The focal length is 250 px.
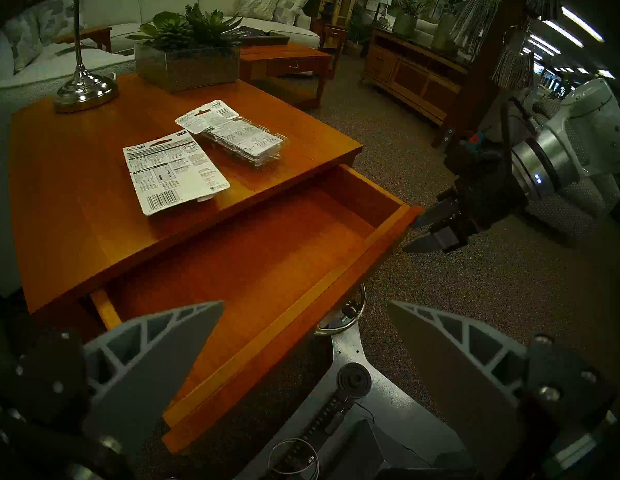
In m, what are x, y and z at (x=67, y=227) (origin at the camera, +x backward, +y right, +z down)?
(-0.237, -0.270, -0.013)

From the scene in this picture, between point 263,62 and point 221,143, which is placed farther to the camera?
point 263,62

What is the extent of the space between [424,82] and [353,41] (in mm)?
2337

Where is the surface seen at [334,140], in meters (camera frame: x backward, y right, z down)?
(-0.493, 0.051, -0.198)

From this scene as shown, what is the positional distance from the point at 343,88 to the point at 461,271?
8.402 ft

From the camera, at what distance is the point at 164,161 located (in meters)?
0.308

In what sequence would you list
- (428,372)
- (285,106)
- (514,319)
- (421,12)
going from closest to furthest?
(428,372), (285,106), (514,319), (421,12)

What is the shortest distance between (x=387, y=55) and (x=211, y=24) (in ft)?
9.830

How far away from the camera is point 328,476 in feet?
1.584

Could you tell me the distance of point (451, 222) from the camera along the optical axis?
0.949ft

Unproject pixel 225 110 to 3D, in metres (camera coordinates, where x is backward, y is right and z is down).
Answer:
(-0.416, -0.145, -0.225)

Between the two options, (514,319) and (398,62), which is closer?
(514,319)

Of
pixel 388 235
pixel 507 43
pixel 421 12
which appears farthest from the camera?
pixel 421 12

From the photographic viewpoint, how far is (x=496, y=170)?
277 mm

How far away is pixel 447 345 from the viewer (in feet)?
0.231

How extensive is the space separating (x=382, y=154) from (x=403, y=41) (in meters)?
1.665

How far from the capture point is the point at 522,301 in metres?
1.153

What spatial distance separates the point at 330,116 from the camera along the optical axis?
2142 mm

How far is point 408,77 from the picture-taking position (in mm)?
2560

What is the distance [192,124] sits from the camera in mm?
371

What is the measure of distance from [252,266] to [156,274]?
137 mm

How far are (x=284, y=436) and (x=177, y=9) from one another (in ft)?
11.105

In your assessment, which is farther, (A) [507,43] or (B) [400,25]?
(B) [400,25]
